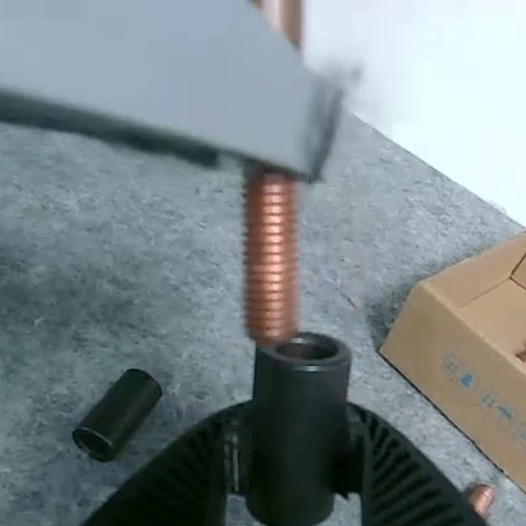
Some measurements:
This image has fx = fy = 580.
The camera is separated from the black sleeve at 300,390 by 108 mm.
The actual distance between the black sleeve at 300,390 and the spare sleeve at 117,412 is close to 134 mm.
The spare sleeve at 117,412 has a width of 18 mm.
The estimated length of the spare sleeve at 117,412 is 38 mm.
